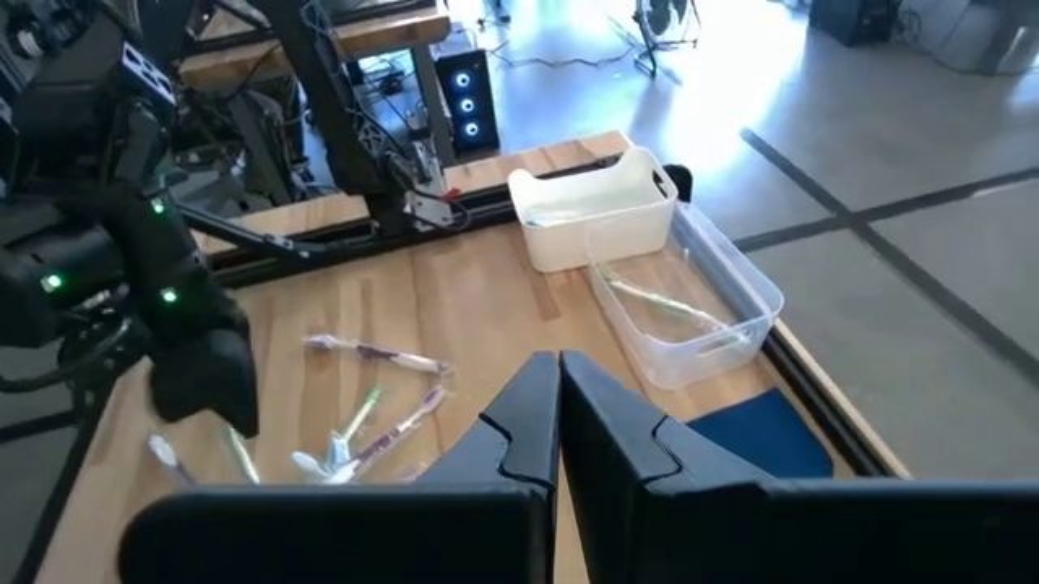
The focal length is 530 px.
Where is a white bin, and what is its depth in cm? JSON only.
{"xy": [625, 192], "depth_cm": 73.3}
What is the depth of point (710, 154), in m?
2.35
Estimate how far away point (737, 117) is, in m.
2.56
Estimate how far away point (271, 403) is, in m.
0.58
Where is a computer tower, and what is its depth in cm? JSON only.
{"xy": [867, 30], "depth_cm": 287.5}
